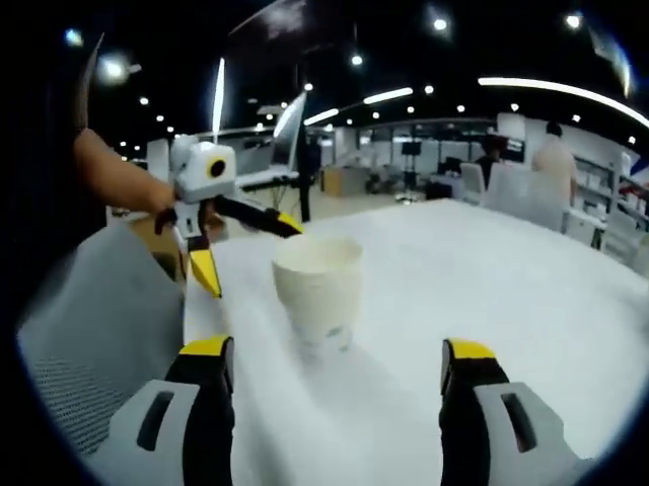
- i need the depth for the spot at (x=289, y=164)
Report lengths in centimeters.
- The spot at (x=289, y=164) sits about 54.7 cm away.
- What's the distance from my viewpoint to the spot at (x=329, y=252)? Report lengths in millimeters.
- Close to 186 mm.
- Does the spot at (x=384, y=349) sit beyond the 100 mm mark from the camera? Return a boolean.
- True
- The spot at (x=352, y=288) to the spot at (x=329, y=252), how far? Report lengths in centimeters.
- Straight line: 4.5 cm.
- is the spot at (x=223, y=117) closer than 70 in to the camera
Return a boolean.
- False
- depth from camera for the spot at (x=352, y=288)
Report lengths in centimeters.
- I'd estimate 15.2 cm.
